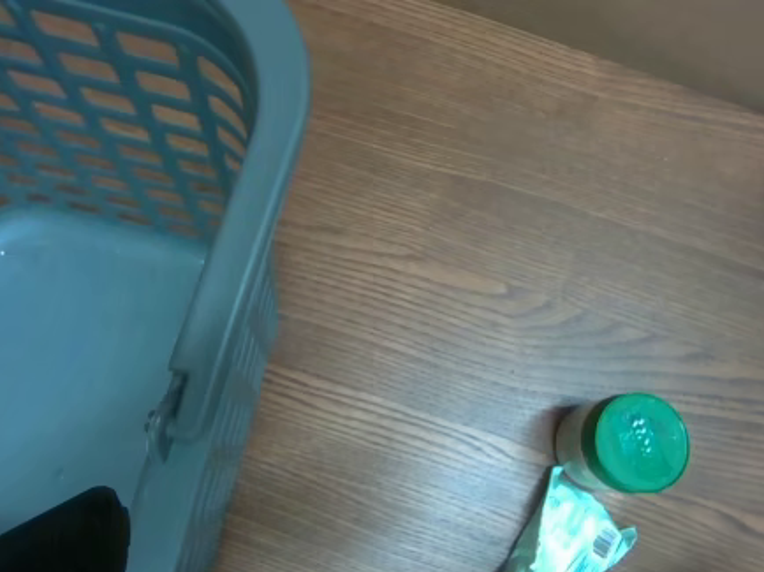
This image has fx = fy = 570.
length the jar please
Use millimetres. A rough figure will do. Return JSON.
=> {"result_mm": 97}
Does the jar stretch wider than 30 mm? Return JSON.
=> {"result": true}
Which of these two is further from the camera: the grey basket, the jar? Return JSON.
=> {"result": "jar"}
